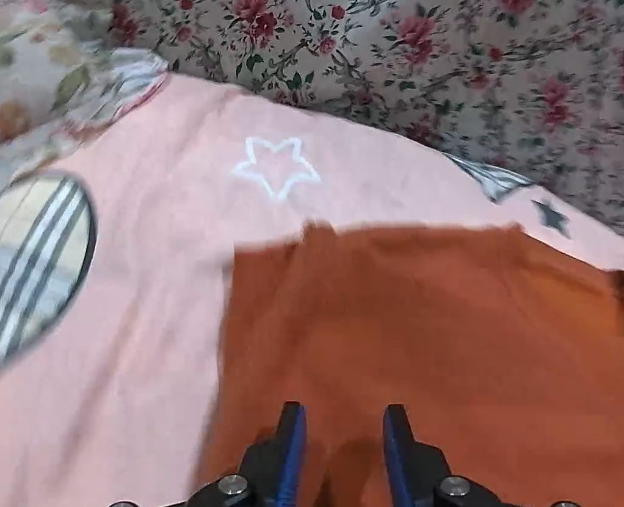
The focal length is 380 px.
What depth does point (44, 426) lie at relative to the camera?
0.378 ft

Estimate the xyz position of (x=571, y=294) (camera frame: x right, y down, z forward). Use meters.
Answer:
(0.188, 0.023, 0.226)

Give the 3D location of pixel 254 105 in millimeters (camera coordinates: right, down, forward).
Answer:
(-45, -116, 275)

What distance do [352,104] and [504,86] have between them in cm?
14.2

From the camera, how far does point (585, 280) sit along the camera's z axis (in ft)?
0.788

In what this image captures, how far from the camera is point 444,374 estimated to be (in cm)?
16.3

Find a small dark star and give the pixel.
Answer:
(551, 216)

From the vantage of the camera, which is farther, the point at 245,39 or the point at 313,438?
the point at 245,39

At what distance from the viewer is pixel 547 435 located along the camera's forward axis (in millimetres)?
150

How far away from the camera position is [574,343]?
19.7cm

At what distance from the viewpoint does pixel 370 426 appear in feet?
0.458

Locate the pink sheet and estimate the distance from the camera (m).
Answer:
[106,248], 0.177 m

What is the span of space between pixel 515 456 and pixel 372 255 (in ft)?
0.419

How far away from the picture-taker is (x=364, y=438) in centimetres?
13.6

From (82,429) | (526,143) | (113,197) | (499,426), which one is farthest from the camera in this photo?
(526,143)

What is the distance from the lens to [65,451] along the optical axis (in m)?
0.111

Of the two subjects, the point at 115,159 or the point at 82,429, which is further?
the point at 115,159

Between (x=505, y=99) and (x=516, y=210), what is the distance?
11.3cm

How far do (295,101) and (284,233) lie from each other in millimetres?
180
